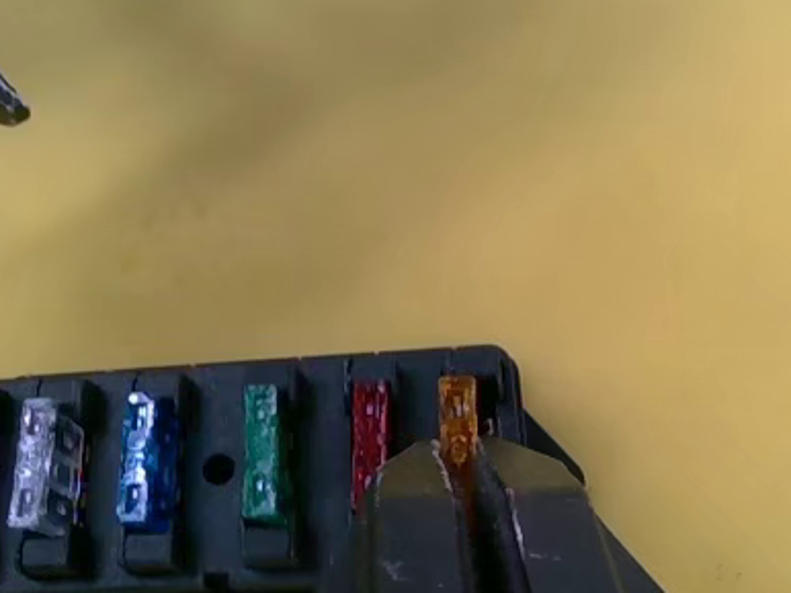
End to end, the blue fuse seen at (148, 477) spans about 2.2 cm.
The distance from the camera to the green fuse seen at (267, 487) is 12.4 cm.
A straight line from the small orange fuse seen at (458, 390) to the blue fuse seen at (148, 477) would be 5.1 cm long.
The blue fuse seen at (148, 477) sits 12.5 cm from the camera.
